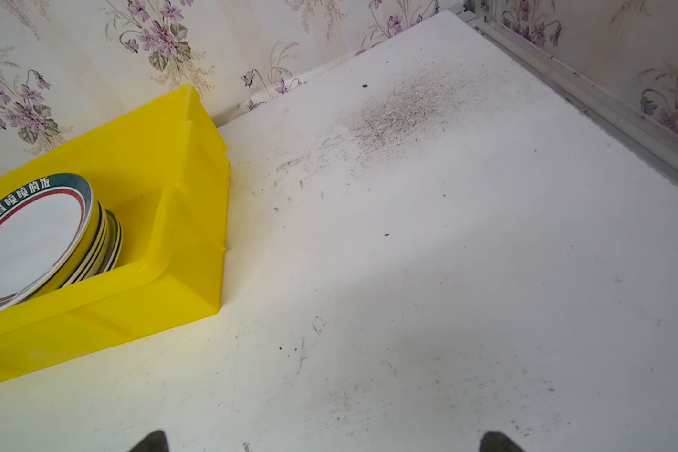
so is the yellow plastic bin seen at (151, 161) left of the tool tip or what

yes

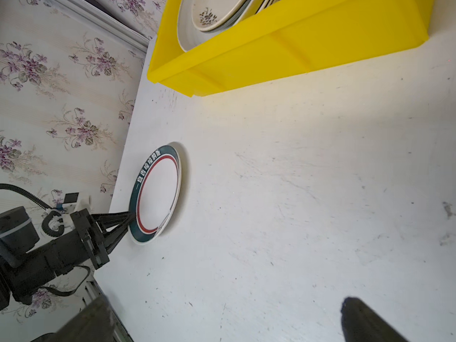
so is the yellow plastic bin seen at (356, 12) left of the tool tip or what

no

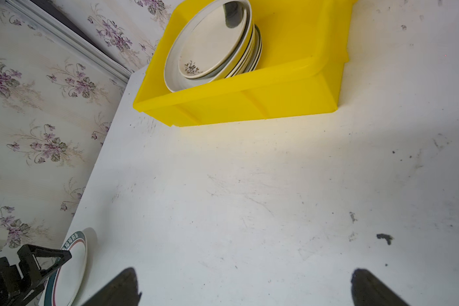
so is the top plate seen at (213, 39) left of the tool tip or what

yes

